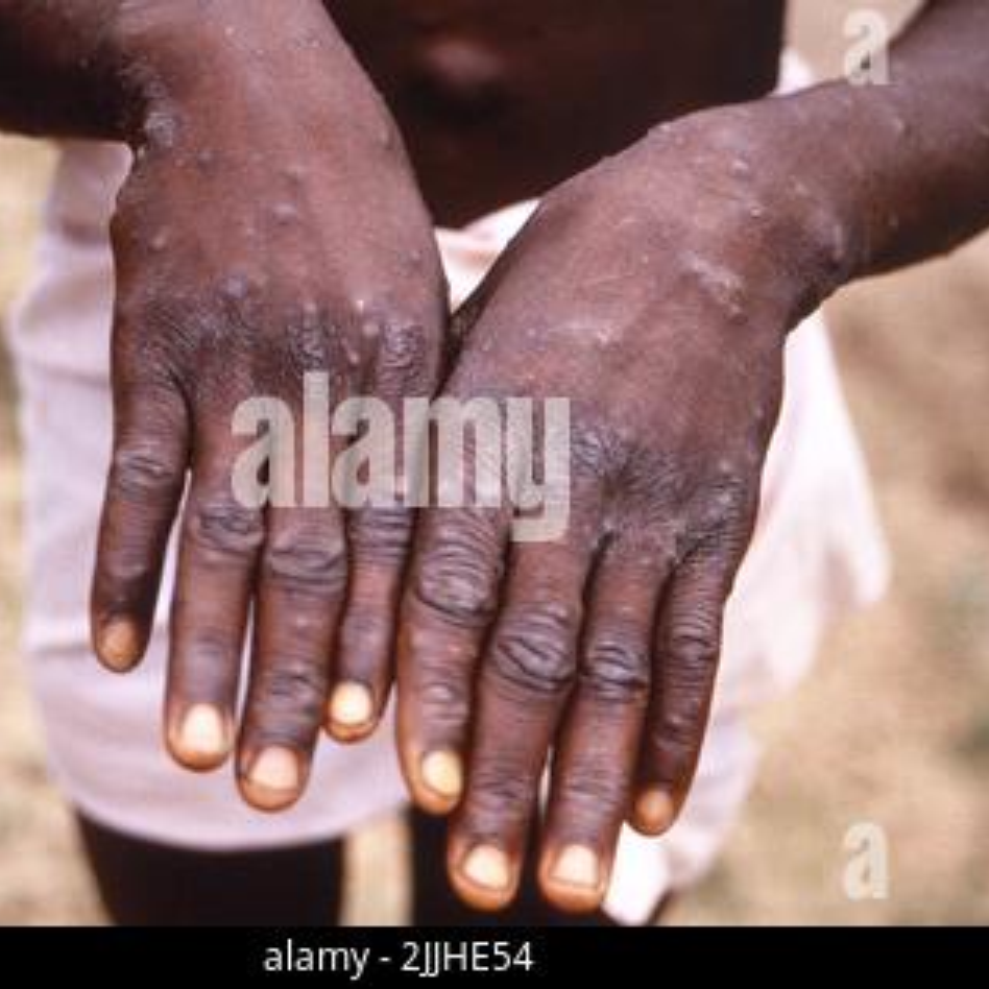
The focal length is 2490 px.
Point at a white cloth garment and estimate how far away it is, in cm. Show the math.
Location: (367, 777)
Edges: (29, 527), (874, 596)
Apparent size = √((874 − 29)² + (596 − 527)²) = 848 px
True size ≈ 25.0 cm
Distance = focal length × true size / apparent size = 2490 × 25.0 / 848 = 73.4 cm
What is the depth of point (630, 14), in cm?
63.2
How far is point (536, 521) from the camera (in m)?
0.516
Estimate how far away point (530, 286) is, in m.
0.534
